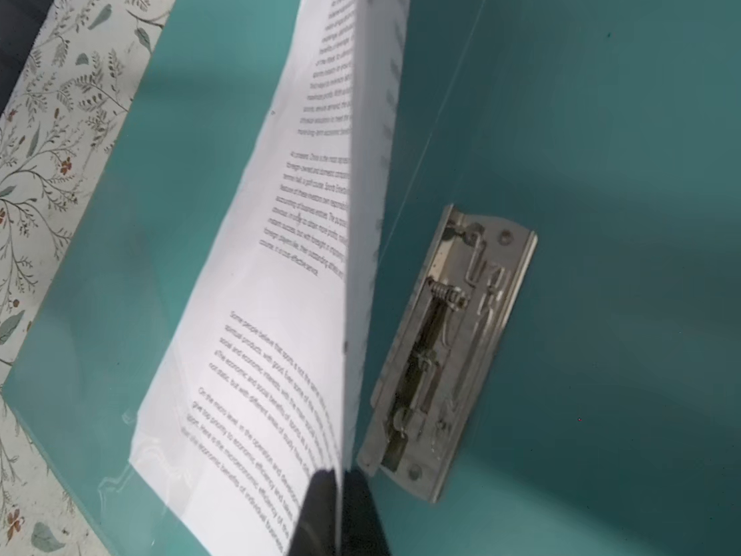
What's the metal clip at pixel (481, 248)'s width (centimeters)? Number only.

3.5

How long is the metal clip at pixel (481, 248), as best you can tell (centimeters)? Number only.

9.9

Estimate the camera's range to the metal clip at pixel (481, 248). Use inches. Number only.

6.7

